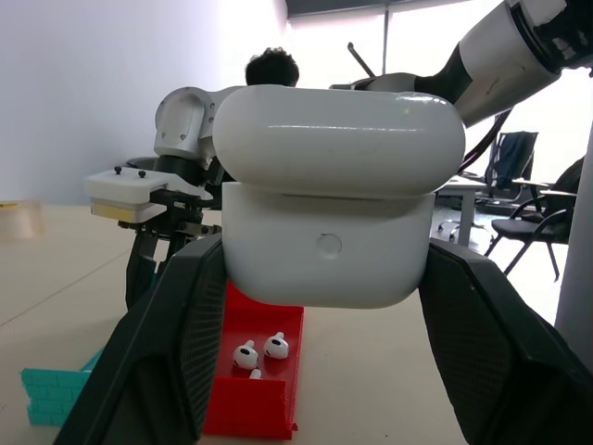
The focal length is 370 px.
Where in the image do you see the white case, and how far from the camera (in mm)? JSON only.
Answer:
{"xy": [328, 222], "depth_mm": 83}

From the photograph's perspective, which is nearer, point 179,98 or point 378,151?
point 378,151

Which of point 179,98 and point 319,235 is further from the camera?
point 179,98

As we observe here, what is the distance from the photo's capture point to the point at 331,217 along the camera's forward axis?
0.083 meters

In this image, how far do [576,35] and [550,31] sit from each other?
1.6cm

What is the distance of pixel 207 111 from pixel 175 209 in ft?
0.307

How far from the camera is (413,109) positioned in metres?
0.073

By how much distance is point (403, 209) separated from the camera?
81mm

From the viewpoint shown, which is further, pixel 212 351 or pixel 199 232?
pixel 199 232

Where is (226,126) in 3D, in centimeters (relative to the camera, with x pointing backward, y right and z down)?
(-7.6, -1.4, -2.0)

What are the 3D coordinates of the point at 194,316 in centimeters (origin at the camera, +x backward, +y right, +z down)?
(-6.6, -1.9, 1.7)

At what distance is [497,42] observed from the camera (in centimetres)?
26.2

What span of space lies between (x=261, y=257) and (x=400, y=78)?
0.940ft

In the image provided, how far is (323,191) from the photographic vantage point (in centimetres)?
7.8

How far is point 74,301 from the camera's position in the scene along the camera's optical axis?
0.358 m

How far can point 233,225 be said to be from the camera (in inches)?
3.40

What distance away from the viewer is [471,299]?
0.069 meters
